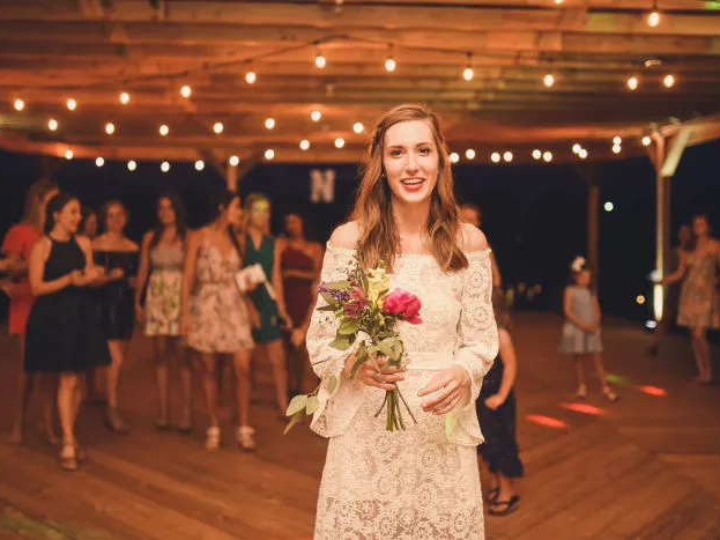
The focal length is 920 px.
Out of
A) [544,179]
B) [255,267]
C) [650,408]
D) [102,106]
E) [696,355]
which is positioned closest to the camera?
[255,267]

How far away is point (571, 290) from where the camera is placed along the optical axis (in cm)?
746

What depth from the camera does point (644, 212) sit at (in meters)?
17.0

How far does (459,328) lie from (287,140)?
12.6 metres

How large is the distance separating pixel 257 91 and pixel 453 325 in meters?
7.55

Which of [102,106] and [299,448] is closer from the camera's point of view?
[299,448]

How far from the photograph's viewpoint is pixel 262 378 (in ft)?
28.3

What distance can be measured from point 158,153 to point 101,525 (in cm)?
1275

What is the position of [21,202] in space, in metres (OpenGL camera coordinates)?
(-6.09, 1.21, -16.57)

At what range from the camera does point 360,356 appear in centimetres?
197

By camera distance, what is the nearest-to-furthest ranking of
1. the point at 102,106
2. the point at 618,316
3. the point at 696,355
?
1. the point at 696,355
2. the point at 102,106
3. the point at 618,316

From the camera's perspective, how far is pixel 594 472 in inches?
206

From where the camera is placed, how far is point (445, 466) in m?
2.12

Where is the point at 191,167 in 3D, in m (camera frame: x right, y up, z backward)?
(-4.84, 2.95, -26.41)

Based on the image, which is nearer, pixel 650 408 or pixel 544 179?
pixel 650 408

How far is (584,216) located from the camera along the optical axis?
20981 mm

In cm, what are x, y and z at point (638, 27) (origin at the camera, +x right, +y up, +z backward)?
(199, 174, -659)

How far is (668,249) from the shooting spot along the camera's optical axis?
1203cm

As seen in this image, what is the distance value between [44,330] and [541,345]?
7409 millimetres

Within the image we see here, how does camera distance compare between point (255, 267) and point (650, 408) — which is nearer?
point (255, 267)

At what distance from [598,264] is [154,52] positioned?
1102 centimetres

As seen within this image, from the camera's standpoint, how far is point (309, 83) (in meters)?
8.84

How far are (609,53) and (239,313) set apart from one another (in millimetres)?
3874
